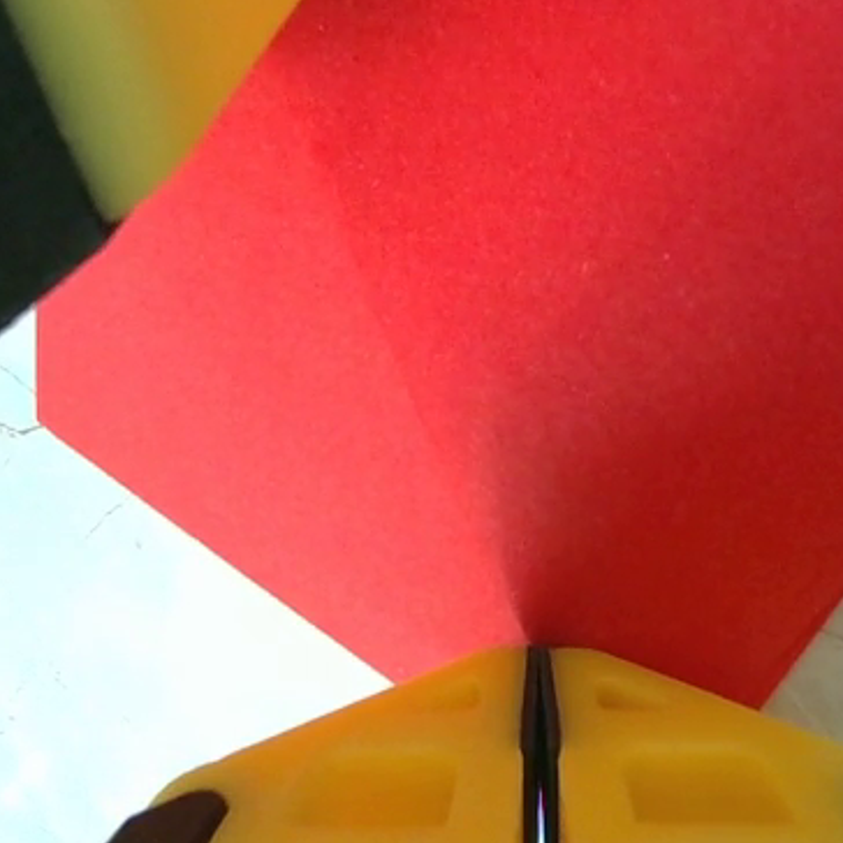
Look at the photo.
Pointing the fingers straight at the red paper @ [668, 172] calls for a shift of 9 millimetres to the right and 55 millimetres up.
